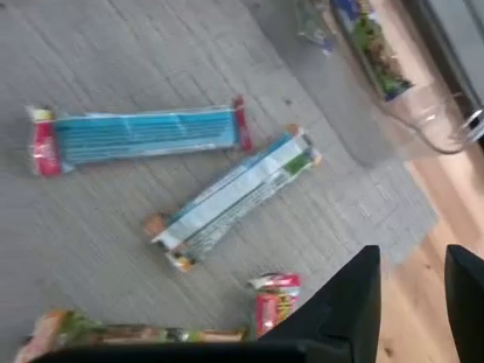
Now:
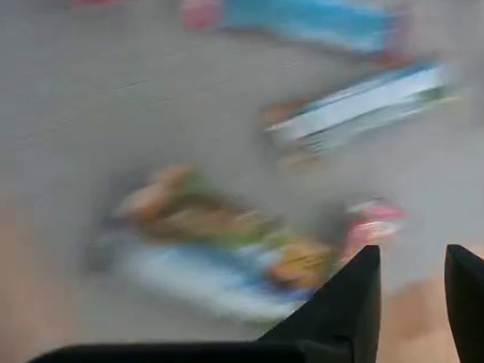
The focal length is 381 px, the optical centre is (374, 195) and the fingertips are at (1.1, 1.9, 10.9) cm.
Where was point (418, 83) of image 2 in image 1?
[282, 156]
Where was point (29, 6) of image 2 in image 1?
out of view
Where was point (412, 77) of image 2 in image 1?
[275, 153]
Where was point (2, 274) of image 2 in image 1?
out of view
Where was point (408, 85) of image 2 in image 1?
[274, 161]
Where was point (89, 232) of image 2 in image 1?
out of view
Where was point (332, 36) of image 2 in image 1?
[186, 143]
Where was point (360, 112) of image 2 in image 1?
[236, 199]
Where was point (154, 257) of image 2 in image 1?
out of view
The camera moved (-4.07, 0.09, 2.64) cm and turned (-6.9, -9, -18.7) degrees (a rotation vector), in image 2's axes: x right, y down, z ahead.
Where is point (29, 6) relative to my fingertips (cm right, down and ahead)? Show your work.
In image 1: out of view, so can't triangulate
Depth ≈ 20.2 cm
Right of the camera ≈ -18.5 cm
Down from the camera ≈ -10.1 cm
From the fingertips = (right, down, depth) − fingertips = (-18.5, -10.1, 20.2) − (1.1, 1.9, 10.9) = (-19.6, -12.0, 9.3) cm
Between the fingers? no
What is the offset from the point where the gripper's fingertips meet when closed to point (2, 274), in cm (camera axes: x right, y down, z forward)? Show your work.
In image 1: out of view, so can't triangulate
Depth ≈ 21.7 cm
Right of the camera ≈ -21.4 cm
Down from the camera ≈ 4.6 cm
From the fingertips = (right, down, depth) − fingertips = (-21.4, 4.6, 21.7) − (1.1, 1.9, 10.9) = (-22.5, 2.7, 10.8) cm
Between the fingers? no
